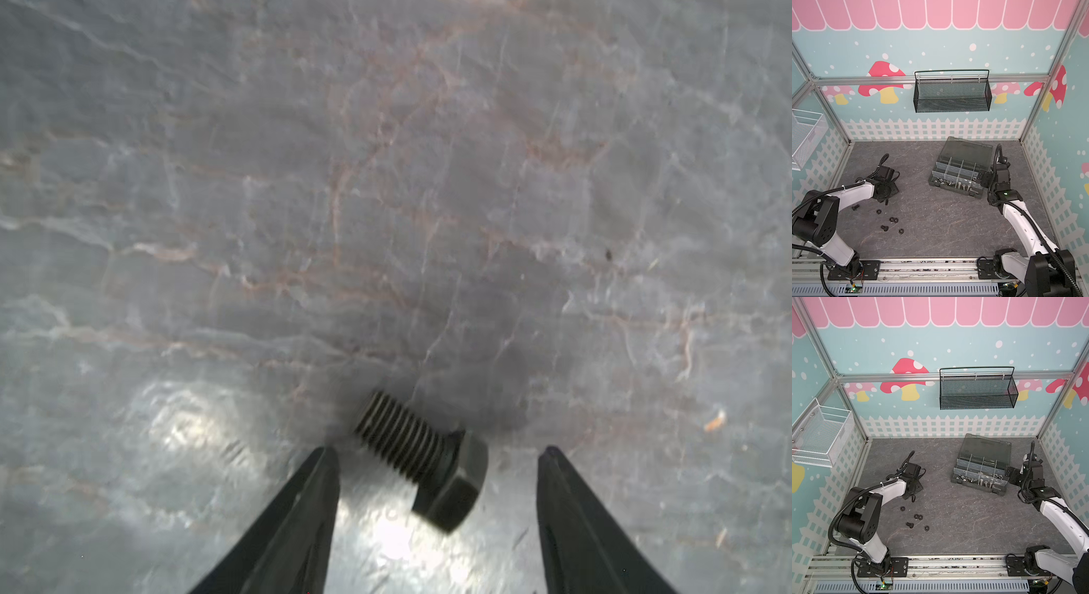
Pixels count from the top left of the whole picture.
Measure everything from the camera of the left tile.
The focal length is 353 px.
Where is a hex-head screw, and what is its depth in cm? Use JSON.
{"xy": [422, 462], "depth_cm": 8.8}
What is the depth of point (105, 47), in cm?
8.3
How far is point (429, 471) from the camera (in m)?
0.088
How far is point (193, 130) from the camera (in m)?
0.087
